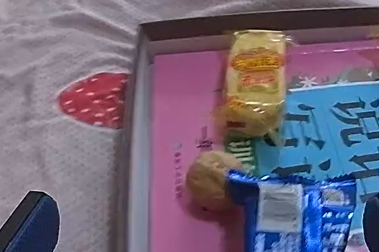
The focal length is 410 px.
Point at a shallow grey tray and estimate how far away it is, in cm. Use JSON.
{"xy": [136, 159], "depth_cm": 23.7}
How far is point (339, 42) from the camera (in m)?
0.326
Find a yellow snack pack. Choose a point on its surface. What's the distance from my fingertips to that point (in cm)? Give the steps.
Where the fingertips would meet: pixel (214, 189), depth ≈ 13.1 cm
Yellow snack pack: pixel (254, 80), depth ≈ 26.6 cm
Ahead = object depth - fingertip depth = 26.6 - 13.1 = 13.5 cm
Right of the fingertips ≈ 2.6 cm
Down from the fingertips ≈ -3.6 cm
Total distance = √(ahead² + right² + down²) = √(13.5² + 2.6² + (-3.6)²) = 14.2 cm
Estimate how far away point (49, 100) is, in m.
0.291
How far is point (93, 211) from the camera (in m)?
0.228
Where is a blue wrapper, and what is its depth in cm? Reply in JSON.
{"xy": [294, 242], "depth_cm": 18.4}
